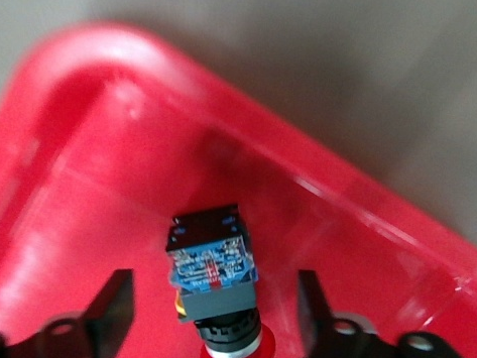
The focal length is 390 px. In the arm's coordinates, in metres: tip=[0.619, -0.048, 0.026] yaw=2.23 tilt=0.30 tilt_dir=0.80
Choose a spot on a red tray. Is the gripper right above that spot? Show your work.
Red tray: at (116, 186)
Where the gripper would land: (215, 287)
Gap right in the picture ≈ -0.044 m
Gap up in the picture ≈ 0.034 m
Picture right, in the arm's axes = (cos(yaw), sin(yaw)) = (cos(2.23), sin(2.23)) = (-0.612, 0.790)
Picture up, in the arm's axes = (-sin(yaw), cos(yaw)) = (-0.790, -0.612)
Move = gap right · picture right + gap up · picture up = -0.044 · (-0.612, 0.790) + 0.034 · (-0.790, -0.612) = (0.000, -0.056) m
New position = tip + move = (0.619, -0.048) + (0.000, -0.056) = (0.619, -0.104) m
Length of the move = √(0.000² + (-0.056)²) = 0.056 m
Lined up (within 0.02 m)? 0.056 ≥ 0.02, so no
